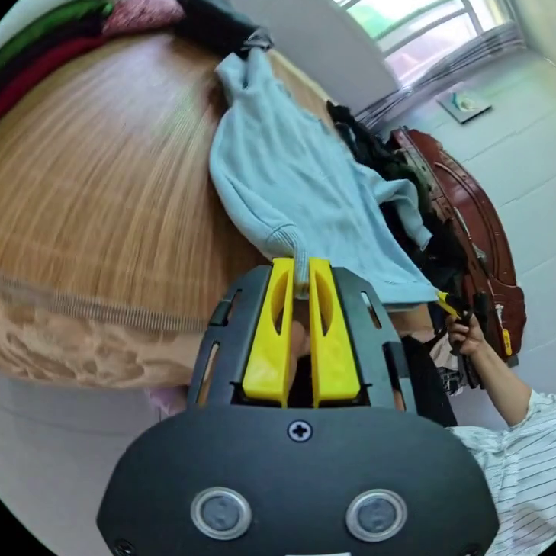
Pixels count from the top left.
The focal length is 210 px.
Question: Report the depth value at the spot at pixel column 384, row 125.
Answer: The distance between the lens and the spot at pixel column 384, row 125 is 1.8 m.

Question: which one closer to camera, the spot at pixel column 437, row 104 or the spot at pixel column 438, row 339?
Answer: Of the spot at pixel column 437, row 104 and the spot at pixel column 438, row 339, the camera is closer to the spot at pixel column 438, row 339.

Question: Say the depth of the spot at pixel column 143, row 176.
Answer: Along the camera's viewing axis, the spot at pixel column 143, row 176 is 0.2 m out.

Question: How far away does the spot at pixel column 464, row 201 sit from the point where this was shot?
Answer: Measured from the camera, the spot at pixel column 464, row 201 is 1.2 m away.

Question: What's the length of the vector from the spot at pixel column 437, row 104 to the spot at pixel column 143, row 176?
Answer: The vector from the spot at pixel column 437, row 104 to the spot at pixel column 143, row 176 has a length of 2.7 m.

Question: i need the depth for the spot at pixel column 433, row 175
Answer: The spot at pixel column 433, row 175 lies at roughly 1.3 m from the camera.

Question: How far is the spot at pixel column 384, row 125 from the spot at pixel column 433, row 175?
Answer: Measured point to point, the spot at pixel column 384, row 125 and the spot at pixel column 433, row 175 are 1.0 m apart.

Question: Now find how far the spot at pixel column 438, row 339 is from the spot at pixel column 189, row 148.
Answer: Taking depth into account, the spot at pixel column 189, row 148 and the spot at pixel column 438, row 339 are 1.3 m apart.

